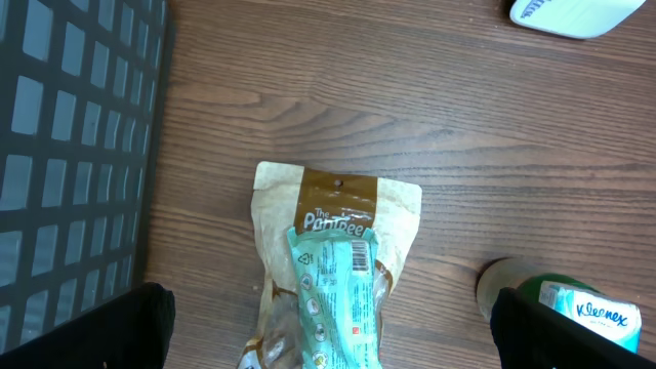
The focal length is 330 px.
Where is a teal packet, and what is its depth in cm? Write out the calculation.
Position in the image: (333, 255)
Edge pixels: (298, 299), (373, 297)
Apparent span = √((373 − 298)² + (299 − 297)²) = 75 px
True span ≈ 6.0 cm
Depth = focal length × true span / apparent span = 330 × 6.0 / 75 = 26.4 cm
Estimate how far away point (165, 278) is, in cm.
31.7
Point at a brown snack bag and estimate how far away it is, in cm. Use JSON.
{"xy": [311, 200], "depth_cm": 29.2}
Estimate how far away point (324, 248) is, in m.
0.265
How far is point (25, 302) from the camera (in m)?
0.165
